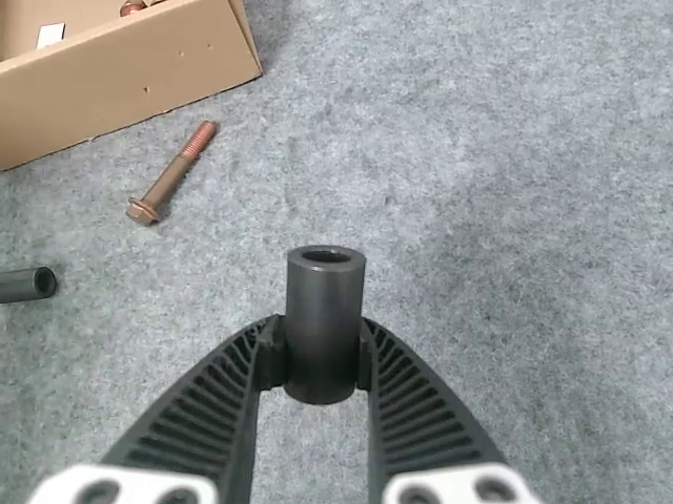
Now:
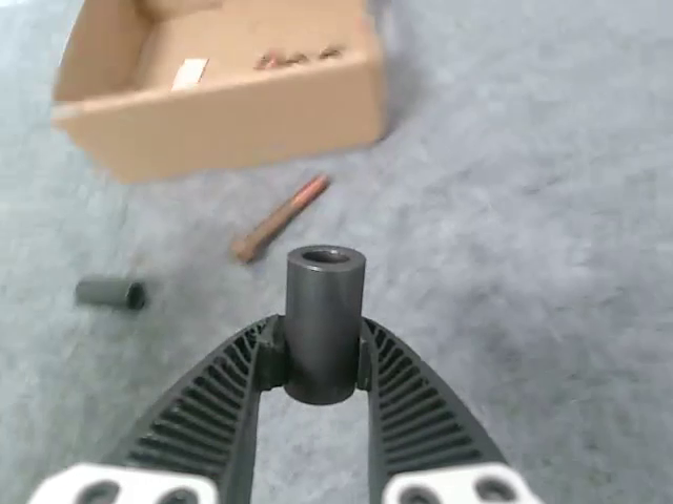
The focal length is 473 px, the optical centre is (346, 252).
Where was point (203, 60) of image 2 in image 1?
[59, 24]
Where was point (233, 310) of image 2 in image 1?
[148, 273]
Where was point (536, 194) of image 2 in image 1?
[416, 100]
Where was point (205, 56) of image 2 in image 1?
[60, 21]
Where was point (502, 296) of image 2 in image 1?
[398, 203]
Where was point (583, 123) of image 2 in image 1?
[449, 22]
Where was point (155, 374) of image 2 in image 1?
[83, 350]
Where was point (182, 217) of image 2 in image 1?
[74, 193]
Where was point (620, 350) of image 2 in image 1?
[507, 228]
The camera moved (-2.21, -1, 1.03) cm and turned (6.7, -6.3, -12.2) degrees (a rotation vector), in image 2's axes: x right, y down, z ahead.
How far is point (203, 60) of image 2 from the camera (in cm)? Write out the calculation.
Match in image 1: (59, 24)
Lens distortion: small
Without the rotation = (59, 24) rotated by (-6.7, 6.3, 12.2) degrees = (180, 54)
Shift in x = 180 − 203 = -23 px
Pixels from centre = 180 − 346 = -166 px
Depth = (focal length × move right − pixels from centre × move ahead) ÷ shift = (473 × (-2.21) − (-166) × 1.03) ÷ (-23) = (-1045.33 − (-170.98)) ÷ (-23) = -874.35 ÷ (-23) = 38.0 cm
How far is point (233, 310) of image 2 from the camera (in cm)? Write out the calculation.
Match in image 1: (148, 273)
Lens distortion: small
Without the rotation = (148, 273) rotated by (-6.7, 6.3, 12.2) degrees = (200, 291)
Shift in x = 200 − 233 = -33 px
Pixels from centre = 200 − 346 = -146 px
Depth = (focal length × move right − pixels from centre × move ahead) ÷ shift = (473 × (-2.21) − (-146) × 1.03) ÷ (-33) = (-1045.33 − (-150.38)) ÷ (-33) = -894.95 ÷ (-33) = 27.1 cm
